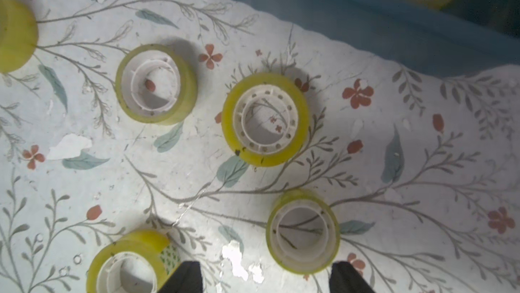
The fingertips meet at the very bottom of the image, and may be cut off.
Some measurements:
To line up with the tape roll at column 132, row 266, the gripper must shift left.
The forward distance from the fingertips along the tool axis to the tape roll at column 132, row 266 is 4.2 cm.
